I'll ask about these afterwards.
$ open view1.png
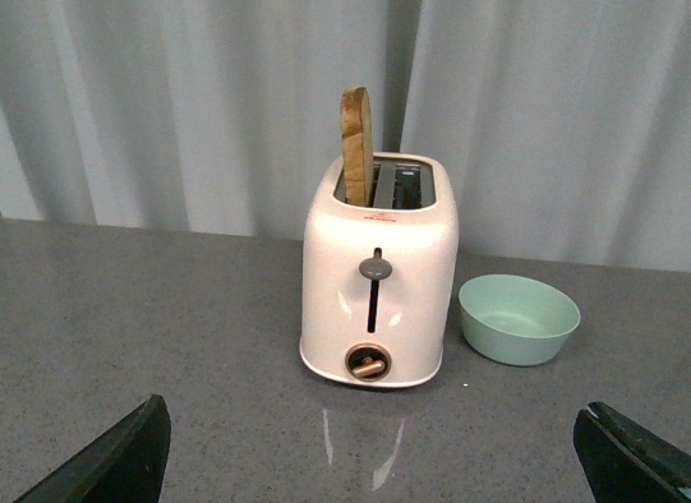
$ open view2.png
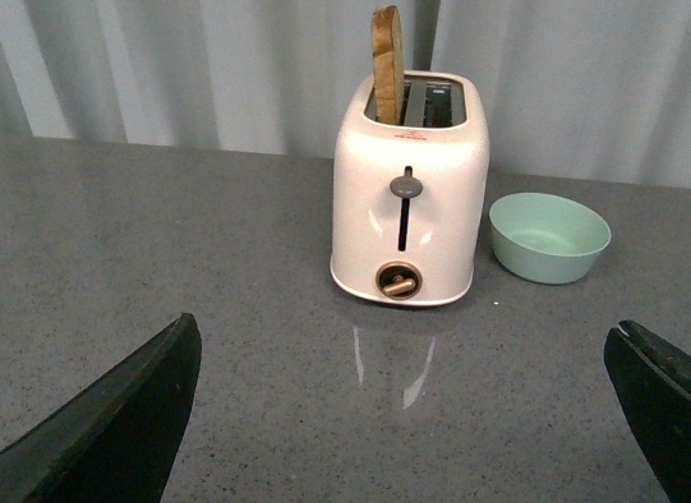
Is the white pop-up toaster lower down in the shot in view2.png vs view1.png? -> no
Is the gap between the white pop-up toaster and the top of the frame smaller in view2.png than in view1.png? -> yes
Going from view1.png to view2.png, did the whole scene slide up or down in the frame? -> up
